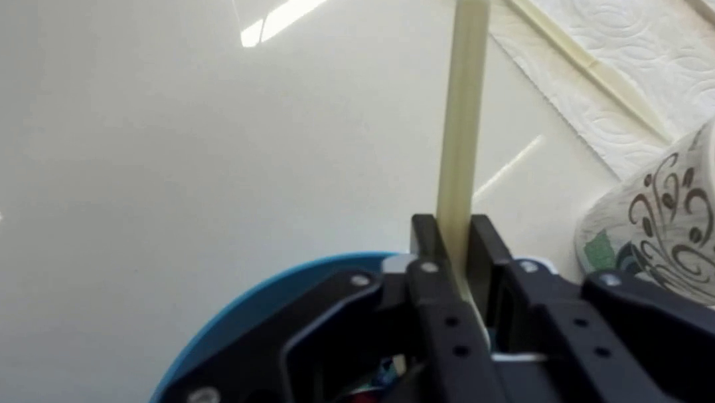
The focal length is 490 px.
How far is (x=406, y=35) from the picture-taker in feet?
0.971

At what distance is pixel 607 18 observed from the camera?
1.023ft

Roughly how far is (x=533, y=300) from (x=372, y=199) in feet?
0.532

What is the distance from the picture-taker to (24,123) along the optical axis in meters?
0.259

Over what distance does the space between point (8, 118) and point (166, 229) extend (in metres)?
0.104

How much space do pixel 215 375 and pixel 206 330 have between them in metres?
0.093

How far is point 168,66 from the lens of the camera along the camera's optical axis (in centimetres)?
27.6

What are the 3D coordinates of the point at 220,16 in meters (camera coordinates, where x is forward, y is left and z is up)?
(0.287, 0.080, 0.108)

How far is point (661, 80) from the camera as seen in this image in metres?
0.305

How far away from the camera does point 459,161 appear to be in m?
0.151

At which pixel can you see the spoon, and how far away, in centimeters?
(462, 109), 14.9 centimeters

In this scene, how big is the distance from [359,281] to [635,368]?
6.0 cm

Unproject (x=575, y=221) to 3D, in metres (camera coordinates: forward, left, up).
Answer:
(0.274, -0.123, -0.011)

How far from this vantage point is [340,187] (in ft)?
0.874

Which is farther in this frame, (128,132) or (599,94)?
(599,94)

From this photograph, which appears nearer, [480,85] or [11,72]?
[480,85]

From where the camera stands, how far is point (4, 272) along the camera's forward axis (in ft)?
0.781
